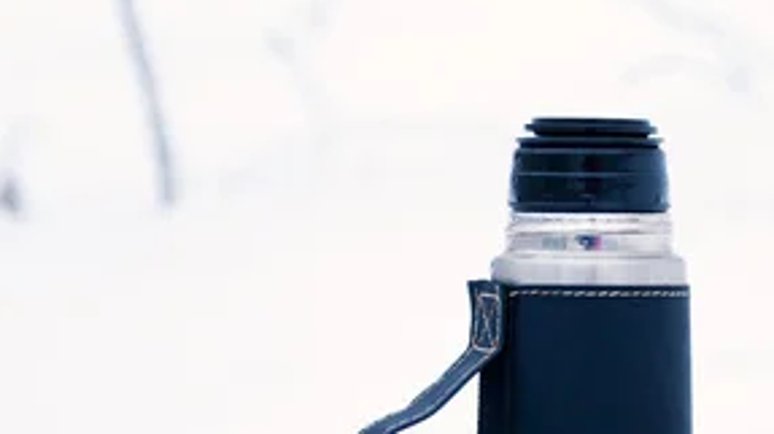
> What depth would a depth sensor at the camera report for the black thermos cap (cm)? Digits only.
92.2
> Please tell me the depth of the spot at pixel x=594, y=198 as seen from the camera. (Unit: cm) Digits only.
92.2
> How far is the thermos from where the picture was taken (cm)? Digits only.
91.7
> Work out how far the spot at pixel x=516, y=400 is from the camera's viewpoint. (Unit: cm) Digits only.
91.9
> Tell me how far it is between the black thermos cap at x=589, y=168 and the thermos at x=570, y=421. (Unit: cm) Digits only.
10.0
